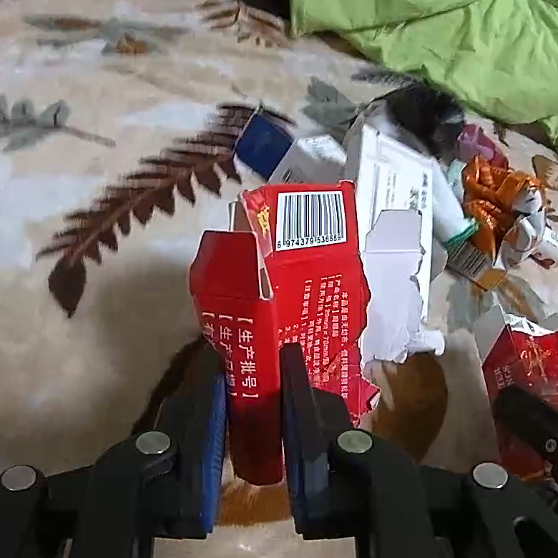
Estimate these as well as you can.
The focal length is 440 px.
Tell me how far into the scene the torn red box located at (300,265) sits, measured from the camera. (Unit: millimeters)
I'd say 122 mm.
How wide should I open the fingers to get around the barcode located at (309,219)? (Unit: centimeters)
About 1.6 cm across.
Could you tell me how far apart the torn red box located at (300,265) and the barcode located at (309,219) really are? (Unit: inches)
0.5 in or so.
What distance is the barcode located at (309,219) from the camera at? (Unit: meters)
0.127 m, roughly.
